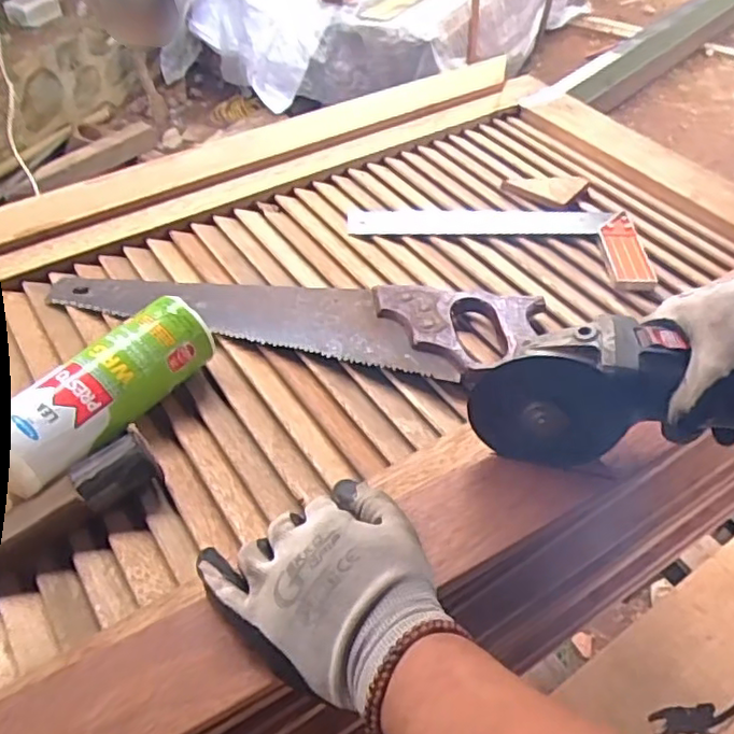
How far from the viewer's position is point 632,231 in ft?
2.32

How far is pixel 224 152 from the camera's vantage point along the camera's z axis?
793 mm

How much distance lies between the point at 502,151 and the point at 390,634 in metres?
0.65

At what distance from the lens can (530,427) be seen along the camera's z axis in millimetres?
442

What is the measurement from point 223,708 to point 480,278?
45.9 cm

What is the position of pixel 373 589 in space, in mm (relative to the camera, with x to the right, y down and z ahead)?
(4, 118, 354)

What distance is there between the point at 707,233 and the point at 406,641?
0.59 meters

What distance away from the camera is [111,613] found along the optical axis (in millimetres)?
437

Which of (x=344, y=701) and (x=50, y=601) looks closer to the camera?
(x=344, y=701)

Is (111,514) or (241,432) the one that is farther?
(241,432)

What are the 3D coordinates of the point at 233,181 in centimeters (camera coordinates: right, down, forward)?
(-15.1, -20.9, 74.9)

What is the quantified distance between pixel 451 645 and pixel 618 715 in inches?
34.97

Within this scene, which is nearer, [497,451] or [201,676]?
[201,676]

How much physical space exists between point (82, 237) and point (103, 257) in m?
0.04

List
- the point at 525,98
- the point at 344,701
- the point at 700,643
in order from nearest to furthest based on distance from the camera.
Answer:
the point at 344,701 → the point at 525,98 → the point at 700,643

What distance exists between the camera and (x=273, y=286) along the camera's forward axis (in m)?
0.65

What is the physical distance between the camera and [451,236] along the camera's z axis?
711 millimetres

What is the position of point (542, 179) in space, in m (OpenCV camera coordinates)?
(0.204, -0.217, 0.770)

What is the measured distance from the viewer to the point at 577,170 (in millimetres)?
789

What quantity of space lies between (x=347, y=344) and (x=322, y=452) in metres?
0.11

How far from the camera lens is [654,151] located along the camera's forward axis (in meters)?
0.82

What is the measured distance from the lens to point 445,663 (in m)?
0.30

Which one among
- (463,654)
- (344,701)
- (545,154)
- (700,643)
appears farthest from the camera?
(700,643)
